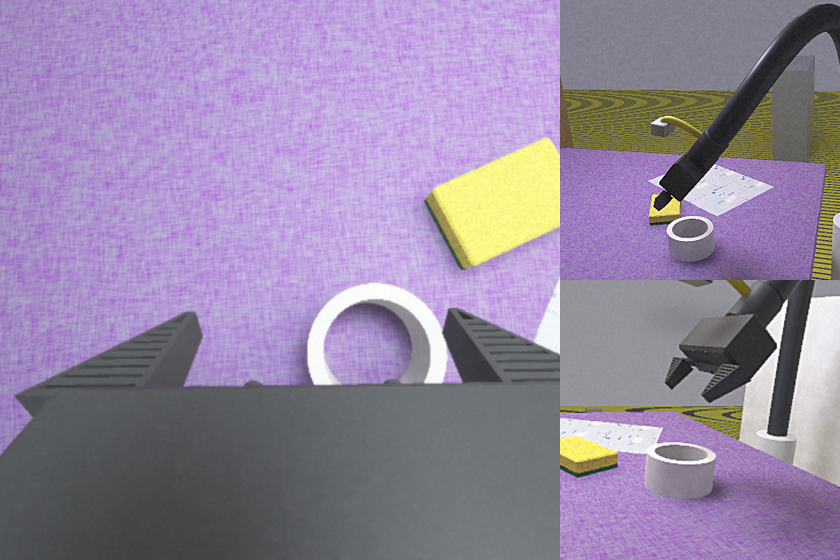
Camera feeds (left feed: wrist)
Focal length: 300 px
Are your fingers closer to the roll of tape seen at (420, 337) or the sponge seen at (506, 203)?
Closest is the roll of tape.
